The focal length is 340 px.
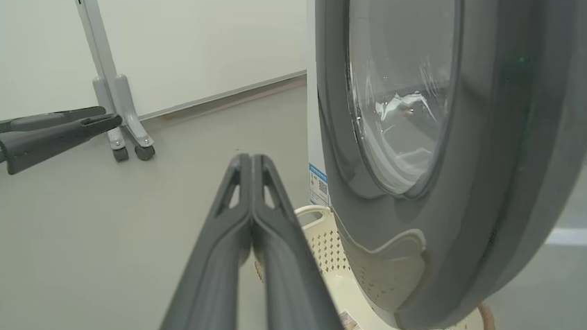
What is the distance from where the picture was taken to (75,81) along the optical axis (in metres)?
0.95

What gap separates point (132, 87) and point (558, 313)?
43.29 inches

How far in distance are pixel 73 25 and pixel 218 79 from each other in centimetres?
47.2

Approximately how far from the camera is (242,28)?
1.15 m

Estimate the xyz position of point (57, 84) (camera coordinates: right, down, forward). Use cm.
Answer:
(-70.1, -24.3, 92.4)

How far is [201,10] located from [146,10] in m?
0.17

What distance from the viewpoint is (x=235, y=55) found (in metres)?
1.17

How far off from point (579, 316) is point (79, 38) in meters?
1.18

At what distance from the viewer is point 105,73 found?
97.9 centimetres

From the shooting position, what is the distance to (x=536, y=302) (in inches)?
17.13

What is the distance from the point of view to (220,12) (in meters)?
1.09

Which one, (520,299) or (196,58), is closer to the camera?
(520,299)

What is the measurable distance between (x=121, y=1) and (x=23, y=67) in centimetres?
33.7

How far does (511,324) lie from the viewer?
0.46m

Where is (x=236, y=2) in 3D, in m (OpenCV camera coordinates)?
(-0.185, -0.535, 1.101)

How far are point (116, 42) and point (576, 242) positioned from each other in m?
1.10

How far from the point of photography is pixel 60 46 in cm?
89.0

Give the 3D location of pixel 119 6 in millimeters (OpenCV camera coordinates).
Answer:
(-505, -466, 929)

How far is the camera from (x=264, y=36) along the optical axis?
3.935ft
